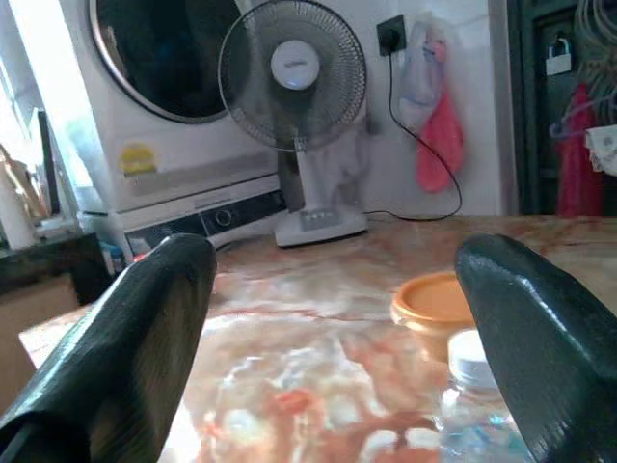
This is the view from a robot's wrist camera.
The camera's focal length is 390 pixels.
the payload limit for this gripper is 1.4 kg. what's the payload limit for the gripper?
1.4 kg

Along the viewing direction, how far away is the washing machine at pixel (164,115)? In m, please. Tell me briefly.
Looks like 1.047 m.

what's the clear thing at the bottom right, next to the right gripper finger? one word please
bottle

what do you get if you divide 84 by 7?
84 divided by 7 is 12.

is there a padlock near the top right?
yes, there's a padlock hanging on the dark door at the top right.

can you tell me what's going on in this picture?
two dark gripper fingers reach over a marbled surface with a clear plastic bottle and an orange-lidded tub on it, and a fan and stacked laundry machines stand behind.

